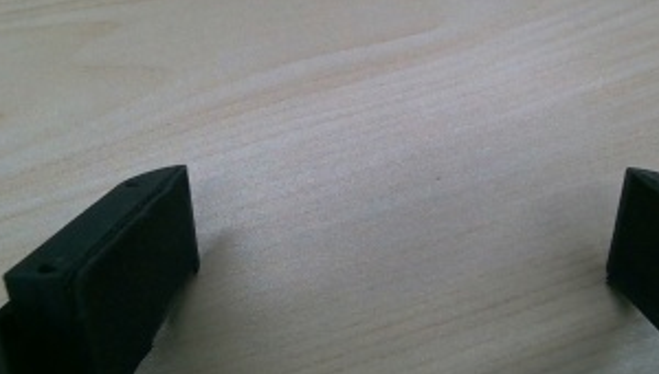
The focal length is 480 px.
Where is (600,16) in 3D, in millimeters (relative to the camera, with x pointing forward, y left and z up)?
(124, -75, 47)

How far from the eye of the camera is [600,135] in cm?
10.9

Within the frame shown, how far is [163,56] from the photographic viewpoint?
12.7 cm

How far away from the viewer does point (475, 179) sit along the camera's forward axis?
10.6 cm

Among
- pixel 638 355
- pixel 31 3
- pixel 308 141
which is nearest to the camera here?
pixel 638 355

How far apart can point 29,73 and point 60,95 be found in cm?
1.2

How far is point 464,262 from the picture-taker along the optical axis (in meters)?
0.10

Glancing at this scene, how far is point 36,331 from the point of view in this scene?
0.06 meters

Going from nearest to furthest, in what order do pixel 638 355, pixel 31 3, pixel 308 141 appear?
pixel 638 355
pixel 308 141
pixel 31 3

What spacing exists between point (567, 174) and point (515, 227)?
1.9 cm

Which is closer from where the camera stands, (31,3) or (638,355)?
(638,355)

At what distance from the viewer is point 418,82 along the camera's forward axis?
0.12 meters

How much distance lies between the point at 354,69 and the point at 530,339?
7.5 cm

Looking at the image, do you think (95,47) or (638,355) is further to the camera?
(95,47)

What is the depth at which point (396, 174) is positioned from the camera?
4.26 inches

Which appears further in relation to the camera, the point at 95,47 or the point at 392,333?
the point at 95,47

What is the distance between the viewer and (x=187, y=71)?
12.4 centimetres

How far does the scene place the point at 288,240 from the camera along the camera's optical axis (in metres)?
0.10

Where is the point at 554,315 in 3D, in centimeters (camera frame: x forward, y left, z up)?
(9.3, -4.5, -2.6)

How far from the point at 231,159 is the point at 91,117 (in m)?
0.04

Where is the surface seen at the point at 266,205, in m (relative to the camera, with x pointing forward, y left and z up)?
(0.107, 0.014, -0.004)

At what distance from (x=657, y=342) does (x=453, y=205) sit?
47mm
